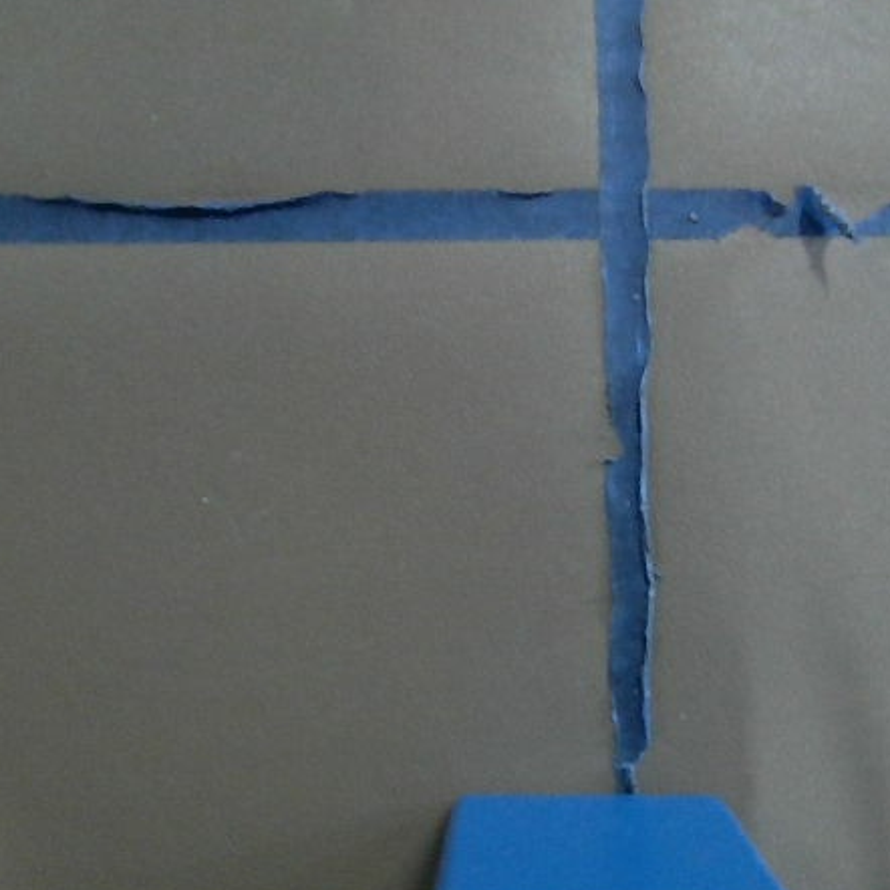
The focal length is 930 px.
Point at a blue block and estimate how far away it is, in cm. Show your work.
Position in the image: (544, 872)
Endpoints: (441, 871), (770, 871)
Span in the image = 770 − 441 = 329 px
True span ≈ 4.8 cm
Distance from the camera = focal length × true span ÷ span in the image = 930 × 4.8 ÷ 329 = 13.6 cm
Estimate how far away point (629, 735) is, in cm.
17.5
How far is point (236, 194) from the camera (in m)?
0.180
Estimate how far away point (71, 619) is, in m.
0.175
